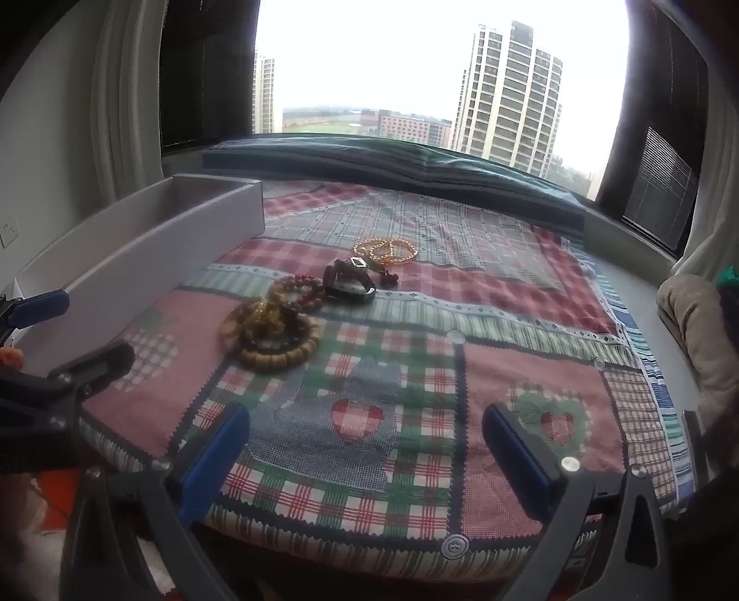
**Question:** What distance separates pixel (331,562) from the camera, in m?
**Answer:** Close to 0.155 m.

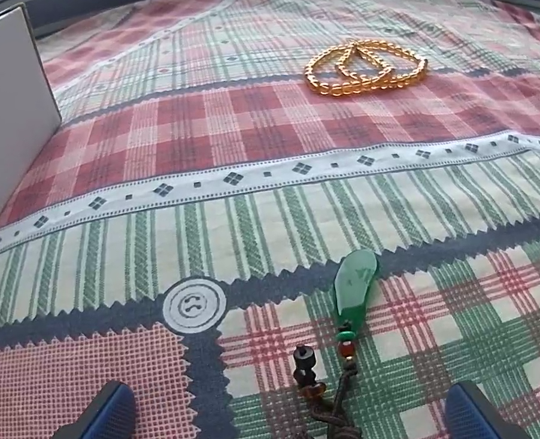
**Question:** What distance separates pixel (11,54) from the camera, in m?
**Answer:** Close to 0.171 m.

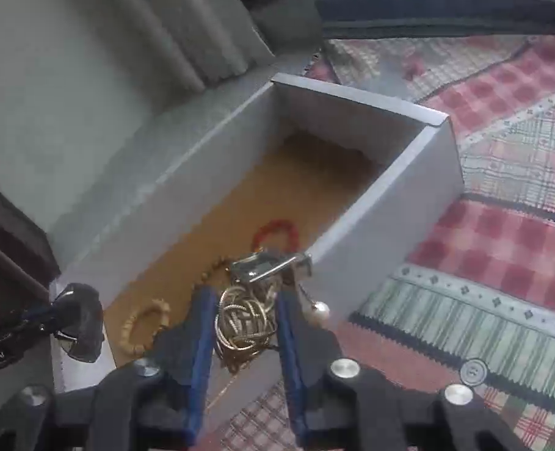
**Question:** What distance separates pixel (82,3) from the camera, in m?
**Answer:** Close to 0.816 m.

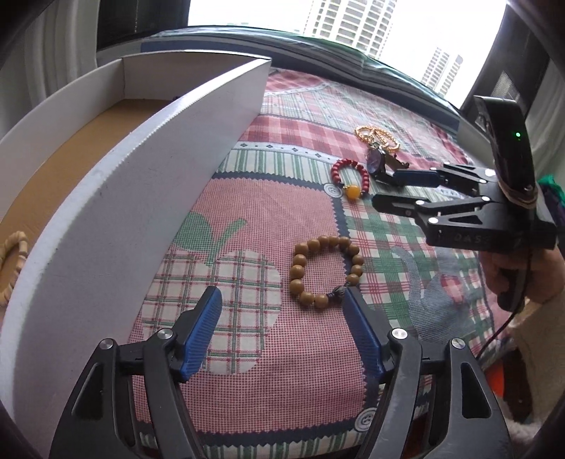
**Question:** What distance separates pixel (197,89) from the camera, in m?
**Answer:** Close to 0.130 m.

